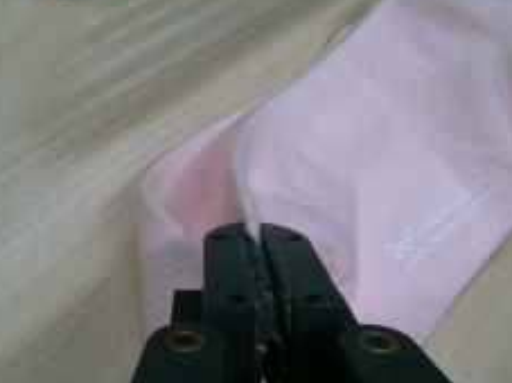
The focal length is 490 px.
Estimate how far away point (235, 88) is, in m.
0.16
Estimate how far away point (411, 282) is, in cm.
13.9
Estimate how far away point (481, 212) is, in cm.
15.7
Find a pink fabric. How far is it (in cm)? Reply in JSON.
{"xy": [404, 152], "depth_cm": 15.7}
